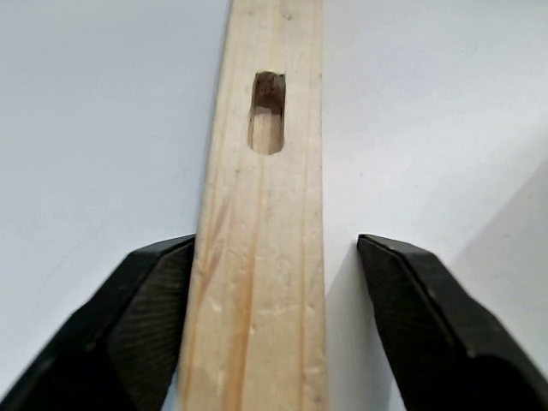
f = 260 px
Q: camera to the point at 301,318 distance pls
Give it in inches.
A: About 2.9 inches.
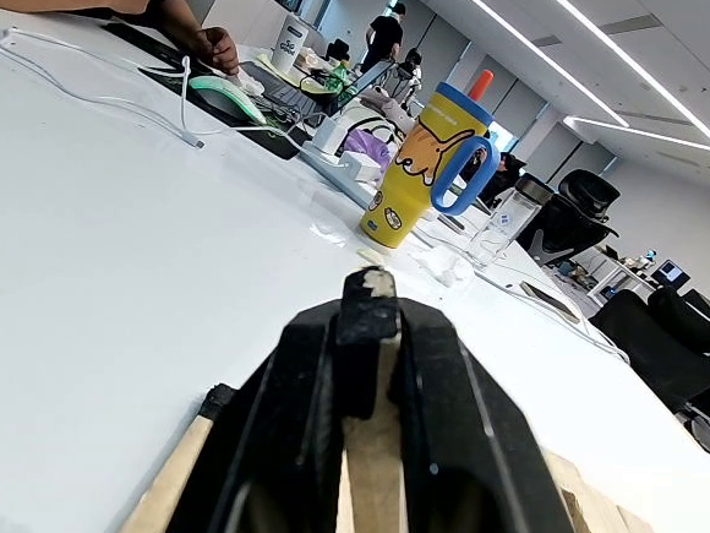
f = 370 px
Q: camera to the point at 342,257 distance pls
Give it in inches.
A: About 16.0 inches.
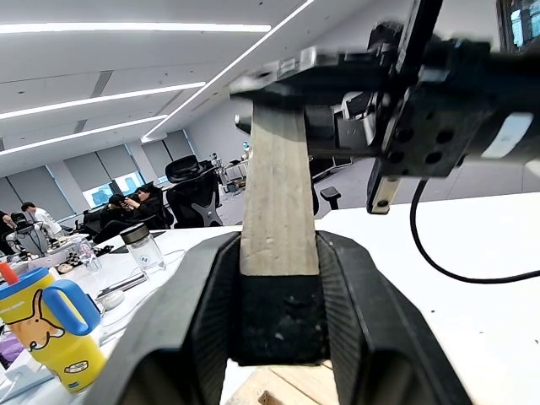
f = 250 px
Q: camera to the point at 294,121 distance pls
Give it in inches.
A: About 5.2 inches.
